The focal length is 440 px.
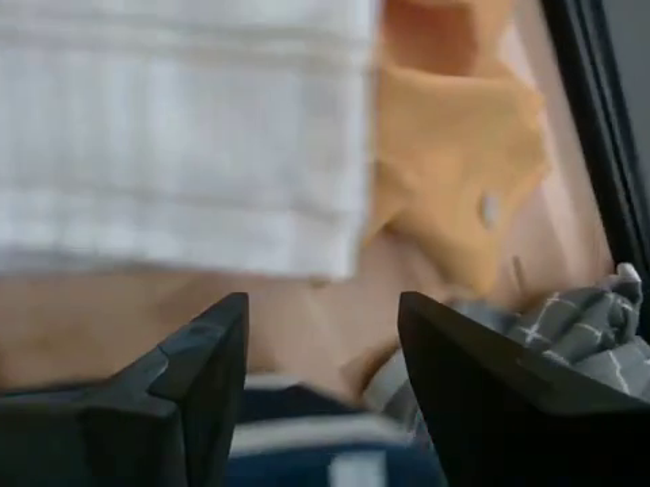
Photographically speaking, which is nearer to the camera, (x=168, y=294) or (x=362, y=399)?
(x=168, y=294)

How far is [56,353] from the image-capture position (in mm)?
228

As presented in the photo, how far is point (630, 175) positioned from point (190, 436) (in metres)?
0.45

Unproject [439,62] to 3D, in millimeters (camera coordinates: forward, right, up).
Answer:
(279, 72, 114)

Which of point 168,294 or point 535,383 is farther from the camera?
point 168,294

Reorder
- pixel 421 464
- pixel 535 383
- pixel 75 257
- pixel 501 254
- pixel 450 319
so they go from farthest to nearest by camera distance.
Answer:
pixel 501 254 → pixel 75 257 → pixel 421 464 → pixel 450 319 → pixel 535 383

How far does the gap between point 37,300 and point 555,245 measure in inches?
15.32

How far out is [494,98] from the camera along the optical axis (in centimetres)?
25.3

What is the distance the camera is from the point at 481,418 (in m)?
0.07

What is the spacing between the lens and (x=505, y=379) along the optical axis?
0.07 meters

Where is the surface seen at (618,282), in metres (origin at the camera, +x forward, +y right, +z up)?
(0.400, 0.255, -0.034)

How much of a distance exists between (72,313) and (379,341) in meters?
0.21

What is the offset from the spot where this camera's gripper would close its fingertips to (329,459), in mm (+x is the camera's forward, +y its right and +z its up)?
(51, 1, -62)

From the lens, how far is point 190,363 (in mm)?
65

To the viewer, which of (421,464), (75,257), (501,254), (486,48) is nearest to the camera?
(421,464)

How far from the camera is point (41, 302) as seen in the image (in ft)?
0.73

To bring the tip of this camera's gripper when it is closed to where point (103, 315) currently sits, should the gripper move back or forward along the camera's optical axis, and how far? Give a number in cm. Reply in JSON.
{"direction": "forward", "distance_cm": 12.7}

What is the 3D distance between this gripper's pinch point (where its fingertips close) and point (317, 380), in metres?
0.21

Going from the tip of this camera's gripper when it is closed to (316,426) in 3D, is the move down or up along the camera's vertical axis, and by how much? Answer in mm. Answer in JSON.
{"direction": "down", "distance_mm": 55}

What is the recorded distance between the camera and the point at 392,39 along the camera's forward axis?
28.2 cm

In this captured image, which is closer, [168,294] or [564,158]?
[168,294]

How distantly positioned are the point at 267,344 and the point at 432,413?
20.3 cm

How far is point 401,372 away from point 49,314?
22.7 cm

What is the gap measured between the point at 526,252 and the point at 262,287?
22.7cm

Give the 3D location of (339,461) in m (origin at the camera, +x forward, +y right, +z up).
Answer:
(0.161, 0.005, -0.081)

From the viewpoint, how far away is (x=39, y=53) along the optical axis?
19.6 cm

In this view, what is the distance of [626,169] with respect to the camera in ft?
1.31
